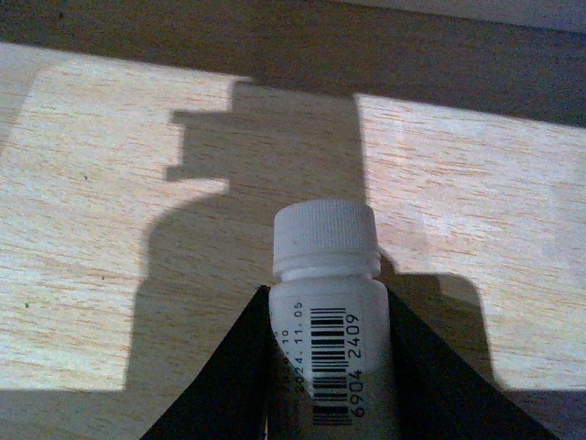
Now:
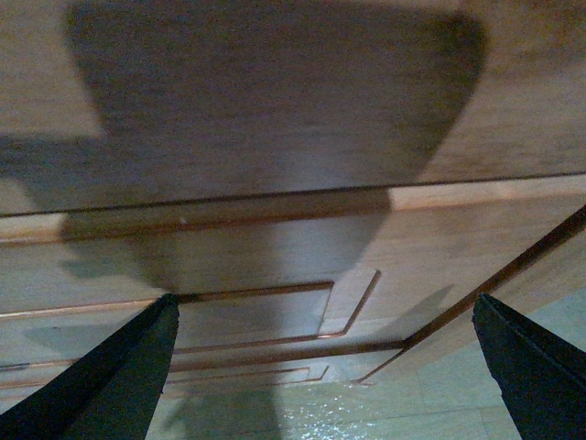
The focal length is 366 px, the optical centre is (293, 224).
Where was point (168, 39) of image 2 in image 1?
out of view
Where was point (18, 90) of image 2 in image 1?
out of view
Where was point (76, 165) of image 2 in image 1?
out of view
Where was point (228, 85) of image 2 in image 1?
out of view
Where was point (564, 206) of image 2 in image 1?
out of view
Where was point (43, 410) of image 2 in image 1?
on the gripper
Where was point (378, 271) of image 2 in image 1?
out of view
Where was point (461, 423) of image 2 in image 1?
out of view
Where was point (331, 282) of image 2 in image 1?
out of view
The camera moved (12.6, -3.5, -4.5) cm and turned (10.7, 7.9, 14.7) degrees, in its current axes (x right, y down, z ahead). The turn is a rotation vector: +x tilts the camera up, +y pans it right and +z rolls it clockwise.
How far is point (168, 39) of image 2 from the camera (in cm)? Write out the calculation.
Match in image 1: out of view, so can't triangulate
Depth by eye ≈ 4.2 cm
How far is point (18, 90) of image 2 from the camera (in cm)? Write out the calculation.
Match in image 1: out of view, so can't triangulate
Depth by eye ≈ 4.6 cm
